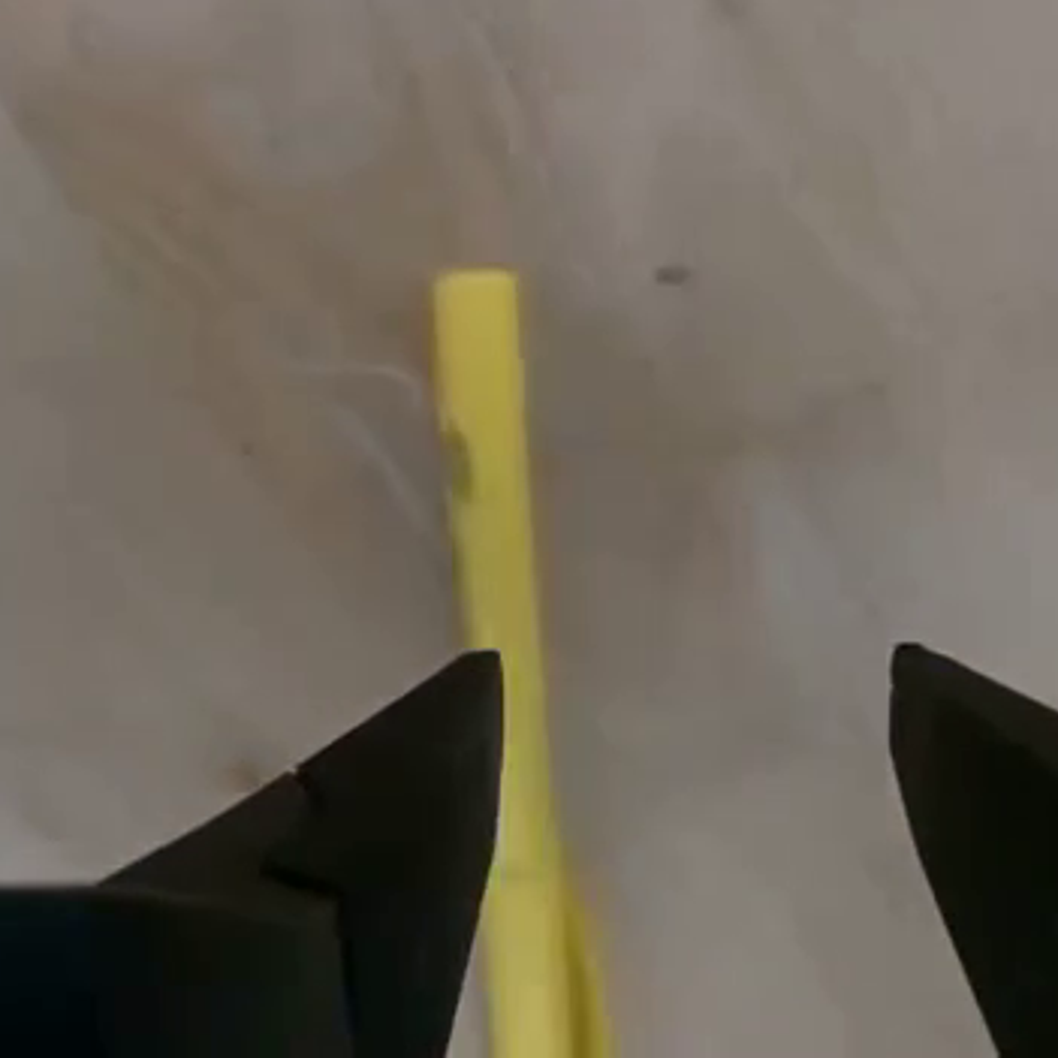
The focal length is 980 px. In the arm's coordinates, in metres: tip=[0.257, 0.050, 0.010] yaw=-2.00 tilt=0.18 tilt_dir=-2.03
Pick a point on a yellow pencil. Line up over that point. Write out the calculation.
Yellow pencil: pixel (492, 547)
Going straight down, the gripper lands at: (651, 603)
Offset right in the picture ~ -0.020 m
Offset up in the picture ~ 0.011 m
Picture right, in the arm's axes = (cos(yaw), sin(yaw)) = (cos(-2.00), sin(-2.00)) = (-0.416, -0.909)
Picture up, in the arm's axes = (-sin(yaw), cos(yaw)) = (0.909, -0.416)
Move = offset right * picture right + offset up * picture up = -0.020 * (-0.416, -0.909) + 0.011 * (0.909, -0.416) = (0.018, 0.014) m
Target = tip + move = (0.257, 0.050) + (0.018, 0.014) = (0.275, 0.064) m
Distance to move = sqrt(0.018**2 + 0.014**2) = 0.023 m
Lined up before moving (within 0.02 m)? 0.023 >= 0.02, so no
